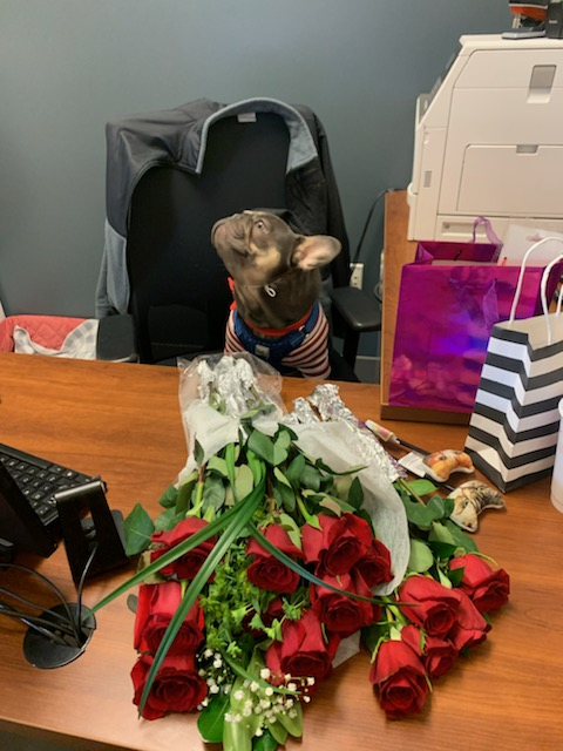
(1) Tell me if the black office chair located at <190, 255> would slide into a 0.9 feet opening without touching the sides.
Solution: Nope
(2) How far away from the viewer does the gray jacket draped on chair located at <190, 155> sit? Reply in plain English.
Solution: About 5.8 feet.
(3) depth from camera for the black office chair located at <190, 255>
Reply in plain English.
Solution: Looks like 6.2 feet.
